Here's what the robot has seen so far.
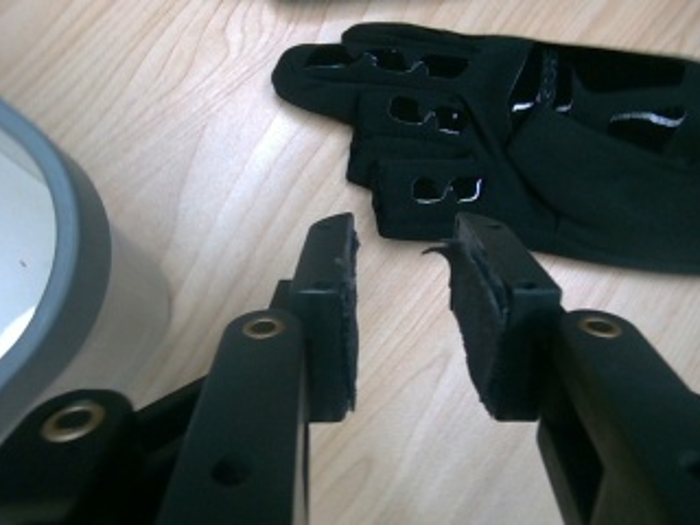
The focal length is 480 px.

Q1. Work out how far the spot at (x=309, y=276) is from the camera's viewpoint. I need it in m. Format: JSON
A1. {"estimate_m": 0.088}

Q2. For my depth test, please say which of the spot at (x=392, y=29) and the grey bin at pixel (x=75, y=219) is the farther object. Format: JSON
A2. {"estimate": "spot at (x=392, y=29)"}

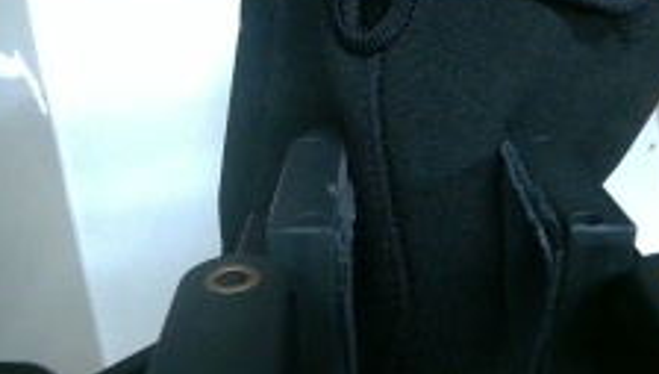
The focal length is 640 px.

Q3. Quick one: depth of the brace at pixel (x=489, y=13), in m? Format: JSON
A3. {"estimate_m": 0.089}

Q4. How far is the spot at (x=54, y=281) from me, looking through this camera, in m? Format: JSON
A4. {"estimate_m": 0.169}

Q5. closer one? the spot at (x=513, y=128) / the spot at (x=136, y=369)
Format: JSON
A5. {"estimate": "spot at (x=136, y=369)"}

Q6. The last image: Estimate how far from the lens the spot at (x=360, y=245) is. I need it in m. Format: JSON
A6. {"estimate_m": 0.091}

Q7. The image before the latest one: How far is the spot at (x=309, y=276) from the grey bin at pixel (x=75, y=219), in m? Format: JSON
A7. {"estimate_m": 0.049}

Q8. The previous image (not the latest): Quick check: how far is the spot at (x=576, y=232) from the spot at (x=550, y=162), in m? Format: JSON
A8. {"estimate_m": 0.030}

